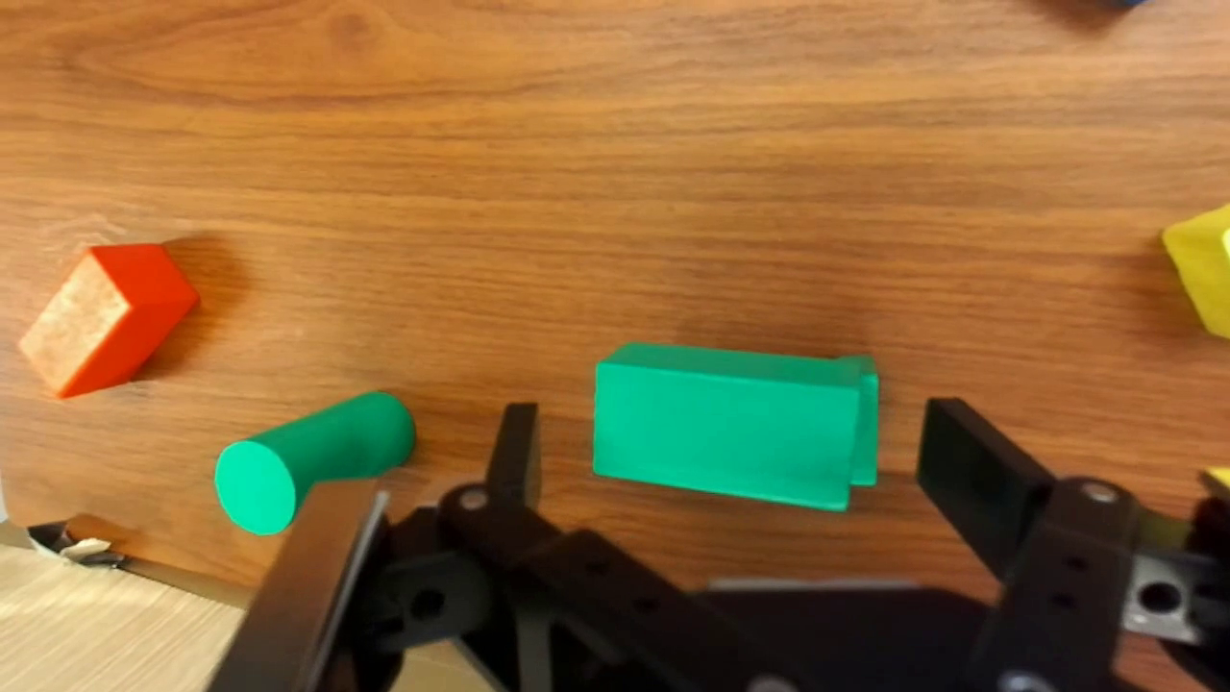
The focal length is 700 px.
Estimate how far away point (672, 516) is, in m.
0.257
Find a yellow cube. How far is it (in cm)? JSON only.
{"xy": [1193, 238], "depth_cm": 18.2}
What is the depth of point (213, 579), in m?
0.324
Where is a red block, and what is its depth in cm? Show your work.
Location: (126, 296)
Opposite edges: (48, 384), (165, 251)
Size in the image = √((165 - 48)² + (384 - 251)²) = 177 px
Physical size ≈ 7.0 cm
Distance = focal length × physical size / size in the image = 700 × 7.0 / 177 = 27.7 cm
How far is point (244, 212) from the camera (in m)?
0.285
